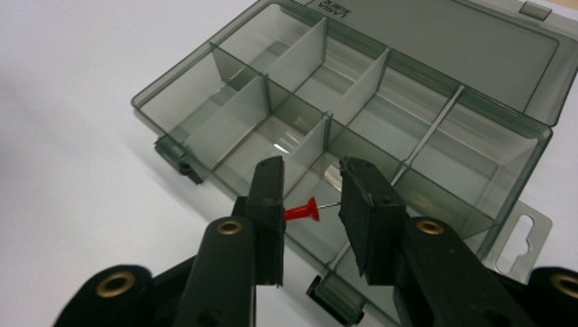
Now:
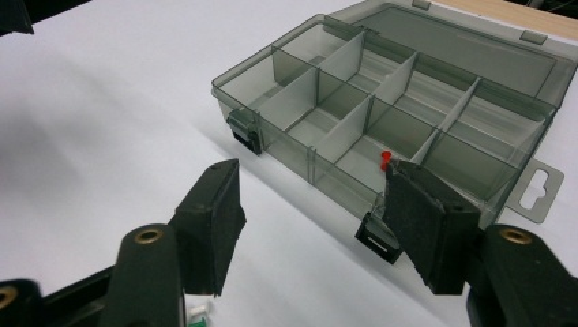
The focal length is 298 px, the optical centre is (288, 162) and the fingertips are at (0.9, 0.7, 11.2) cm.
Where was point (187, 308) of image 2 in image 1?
out of view
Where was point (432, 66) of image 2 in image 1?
[408, 65]
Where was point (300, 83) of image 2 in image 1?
[241, 97]
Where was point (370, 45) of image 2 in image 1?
[334, 34]
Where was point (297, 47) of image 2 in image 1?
[247, 34]
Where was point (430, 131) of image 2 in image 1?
[394, 165]
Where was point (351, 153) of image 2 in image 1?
[309, 176]
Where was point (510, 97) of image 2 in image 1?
[496, 110]
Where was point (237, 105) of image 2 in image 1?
[161, 133]
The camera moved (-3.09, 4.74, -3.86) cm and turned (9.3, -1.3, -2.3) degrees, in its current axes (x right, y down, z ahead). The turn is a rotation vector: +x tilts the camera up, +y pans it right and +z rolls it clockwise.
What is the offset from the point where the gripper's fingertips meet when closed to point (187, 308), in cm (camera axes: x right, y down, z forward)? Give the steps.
Same point in image 1: out of view, so can't triangulate
Depth ≈ 16.5 cm
Right of the camera = (x - centre x) · depth / focal length = (187 - 288) · 16.5 / 298 = -5.6 cm
Down from the camera = (y - centre y) · depth / focal length = (308 - 162) · 16.5 / 298 = 8.1 cm
From the fingertips = (right, down, depth) - fingertips = (-5.6, 8.1, 16.5) - (0.9, 0.7, 11.2) = (-6.5, 7.4, 5.3) cm
Between the fingers? no
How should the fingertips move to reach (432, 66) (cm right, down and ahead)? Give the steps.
Same point in image 1: (408, 65)
Lens distortion: small
Without the rotation = (408, 65) rotated by (-9.3, 1.3, 2.3) degrees = (414, 120)
Disparity in y = 120 - 66 = 54 px
Pixels from centre = 120 - 162 = -42 px
Depth = (focal length · move down - pixels from centre · move ahead) / disparity = (298 · 4.74 - (-42) · (-3.86)) / 54 = (1412.52 - 162.12) / 54 = 1250.4 / 54 = 23.2 cm
Right of the camera ≈ 11.3 cm
Down from the camera ≈ -7.6 cm
From the fingertips = (right, down, depth) - fingertips = (11.3, -7.6, 23.2) - (0.9, 0.7, 11.2) = (10.4, -8.3, 12.0) cm
Between the fingers? no
